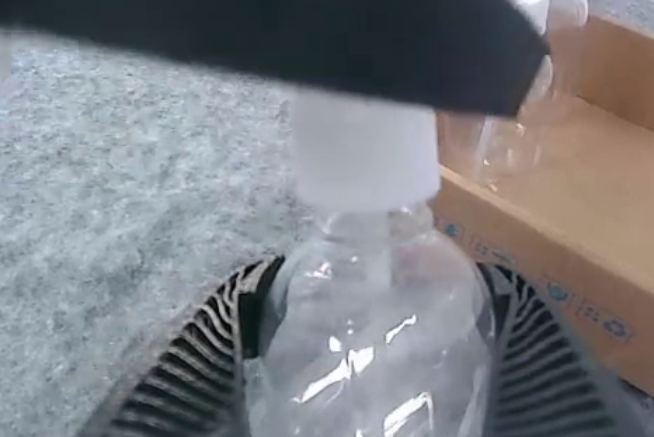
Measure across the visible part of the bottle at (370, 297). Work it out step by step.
Physical size ≈ 3.9 cm
Endpoints: (275, 283), (492, 316)
Size in pixels = sqrt((492 - 275)^2 + (316 - 283)^2) = 219 px
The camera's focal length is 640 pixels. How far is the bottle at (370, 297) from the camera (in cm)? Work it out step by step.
Depth = focal length * physical size / size in pixels = 640 * 3.9 / 219 = 11.4 cm
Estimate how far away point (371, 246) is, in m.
0.109
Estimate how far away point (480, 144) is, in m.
0.304
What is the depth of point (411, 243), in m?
0.111
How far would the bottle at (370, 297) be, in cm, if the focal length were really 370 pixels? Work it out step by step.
Depth = focal length * physical size / size in pixels = 370 * 3.9 / 219 = 6.6 cm
